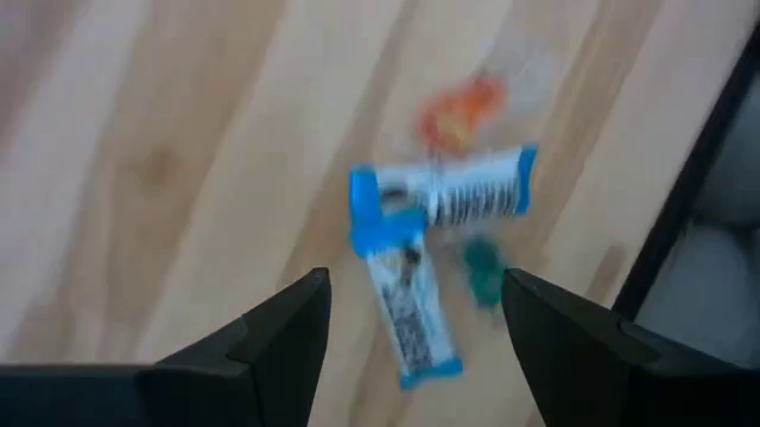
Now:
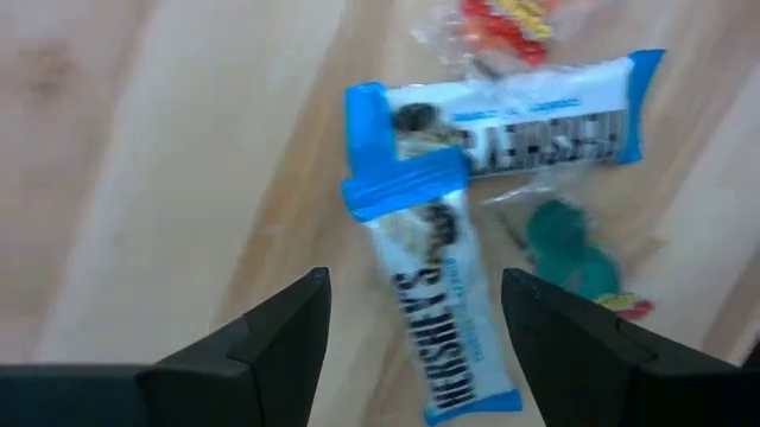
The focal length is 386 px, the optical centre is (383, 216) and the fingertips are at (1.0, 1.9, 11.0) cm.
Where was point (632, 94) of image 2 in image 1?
[520, 173]
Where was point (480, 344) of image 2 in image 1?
[435, 330]
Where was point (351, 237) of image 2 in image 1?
[352, 263]
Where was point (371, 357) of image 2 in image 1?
[365, 342]
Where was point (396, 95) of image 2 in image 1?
[380, 175]
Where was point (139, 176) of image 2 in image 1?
[213, 227]
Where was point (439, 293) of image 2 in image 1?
[410, 298]
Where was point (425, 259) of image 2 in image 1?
[401, 277]
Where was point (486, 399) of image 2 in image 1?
[439, 366]
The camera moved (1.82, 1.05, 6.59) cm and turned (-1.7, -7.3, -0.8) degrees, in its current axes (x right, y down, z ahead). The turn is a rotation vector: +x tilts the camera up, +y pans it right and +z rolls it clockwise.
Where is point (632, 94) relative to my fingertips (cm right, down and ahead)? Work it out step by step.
Match in image 1: (520, 173)
Lens distortion: small
Corrected for the turn = (520, 173) rotated by (1.7, 7.3, 0.8) degrees = (580, 161)
Shift in y = 161 − 94 = 67 px
Pixels from centre = 161 − 216 = -55 px
Depth = (focal length × move down − pixels from centre × move ahead) / shift = (386 × 1.05 − (-55) × 6.59) / 67 = (405.3 − (-362.45)) / 67 = 767.75 / 67 = 11.5 cm
Right of the camera ≈ 7.6 cm
Down from the camera ≈ -3.7 cm
Offset = (right, down, depth) − fingertips = (7.6, -3.7, 11.5) − (1.0, 1.9, 11.0) = (6.6, -5.6, 0.5) cm
Would the fingertips close on that exact spot? no
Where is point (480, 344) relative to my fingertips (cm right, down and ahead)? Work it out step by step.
Match in image 1: (435, 330)
Lens distortion: small
Corrected for the turn = (435, 330) rotated by (1.7, 7.3, 0.8) degrees = (484, 321)
Shift in y = 321 − 344 = -23 px
Pixels from centre = 321 − 216 = 105 px
Depth = (focal length × move down − pixels from centre × move ahead) / shift = (386 × 1.05 − 105 × 6.59) / (-23) = (405.3 − 691.95) / (-23) = -286.65 / (-23) = 12.5 cm
Right of the camera = (x − centre x) × depth / focal length = (480 − 383) × 12.5 / 386 = 3.1 cm
Down from the camera = (y − centre y) × depth / focal length = (344 − 216) × 12.5 / 386 = 4.1 cm
Offset = (right, down, depth) − fingertips = (3.1, 4.1, 12.5) − (1.0, 1.9, 11.0) = (2.1, 2.2, 1.5) cm
Would the fingertips close on that exact spot? no
